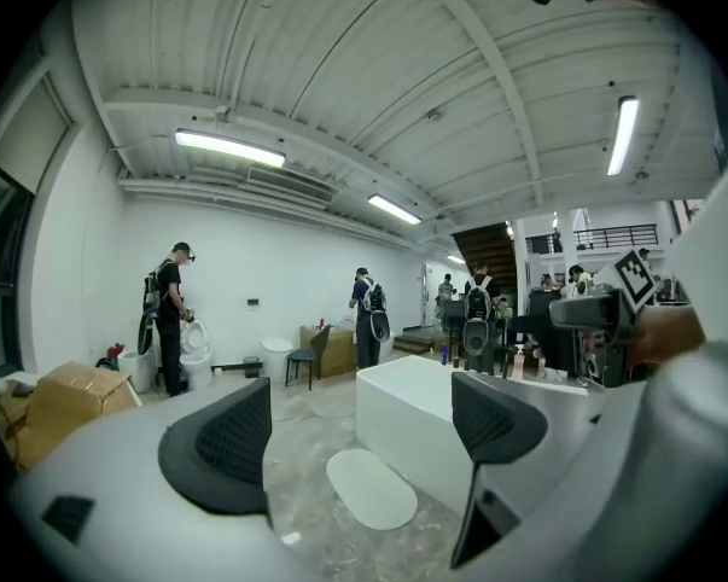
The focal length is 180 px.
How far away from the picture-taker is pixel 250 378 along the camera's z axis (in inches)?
83.55

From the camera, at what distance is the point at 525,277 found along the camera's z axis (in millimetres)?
2858

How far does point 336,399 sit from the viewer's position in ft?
6.02

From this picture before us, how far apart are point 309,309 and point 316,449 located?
2.29 m

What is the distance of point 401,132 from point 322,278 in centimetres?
255.5

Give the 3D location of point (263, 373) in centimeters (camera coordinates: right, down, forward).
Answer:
(-143.7, 118.9, 229.7)

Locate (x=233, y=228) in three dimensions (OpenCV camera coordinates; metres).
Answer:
(-1.988, -0.950, 2.357)

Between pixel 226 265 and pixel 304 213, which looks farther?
pixel 304 213

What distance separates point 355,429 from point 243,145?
2.71 m

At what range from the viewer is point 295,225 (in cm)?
299.8

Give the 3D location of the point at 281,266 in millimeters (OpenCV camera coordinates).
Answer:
(-1347, -407, 2830)

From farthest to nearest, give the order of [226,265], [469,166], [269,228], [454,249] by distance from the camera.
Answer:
[454,249]
[269,228]
[226,265]
[469,166]

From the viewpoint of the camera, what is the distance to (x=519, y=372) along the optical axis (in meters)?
0.94

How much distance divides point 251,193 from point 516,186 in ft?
11.80

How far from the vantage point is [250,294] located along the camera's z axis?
8.213 feet

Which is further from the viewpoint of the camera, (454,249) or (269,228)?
(454,249)

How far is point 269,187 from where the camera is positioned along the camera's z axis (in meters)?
2.18

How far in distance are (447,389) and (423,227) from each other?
3662 mm

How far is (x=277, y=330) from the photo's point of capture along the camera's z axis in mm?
2726

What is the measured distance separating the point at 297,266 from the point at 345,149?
1.96 m

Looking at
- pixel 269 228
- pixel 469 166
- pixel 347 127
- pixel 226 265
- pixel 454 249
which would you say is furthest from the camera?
pixel 454 249

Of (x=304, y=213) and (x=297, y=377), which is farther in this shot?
(x=304, y=213)

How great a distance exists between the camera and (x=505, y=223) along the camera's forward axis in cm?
310.8
